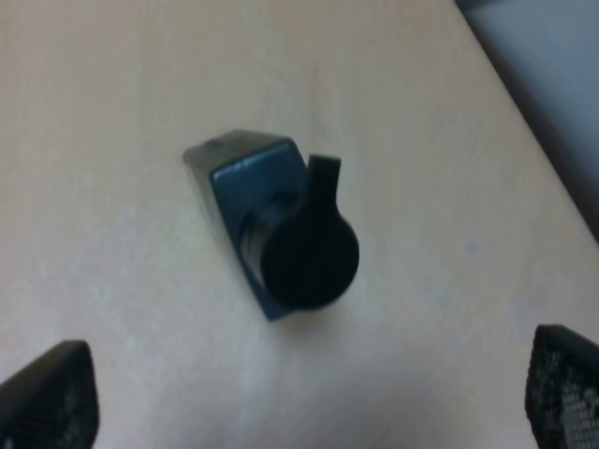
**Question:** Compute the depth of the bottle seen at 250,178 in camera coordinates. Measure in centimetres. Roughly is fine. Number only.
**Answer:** 19

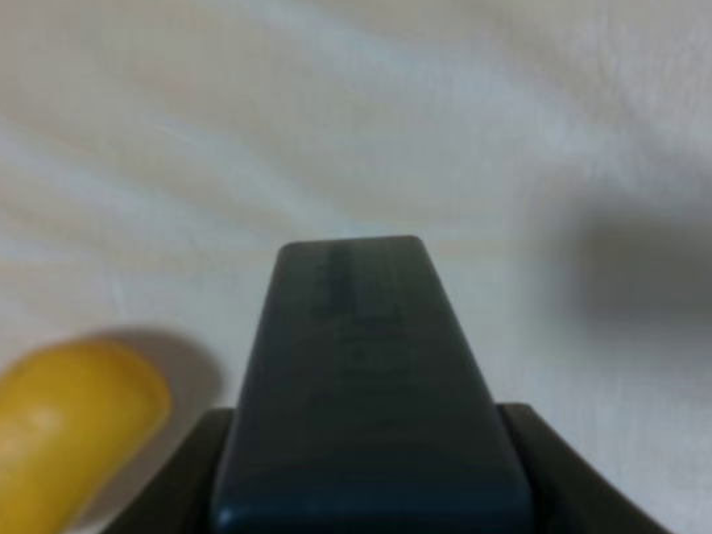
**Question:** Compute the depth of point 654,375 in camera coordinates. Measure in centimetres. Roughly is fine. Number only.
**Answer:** 33

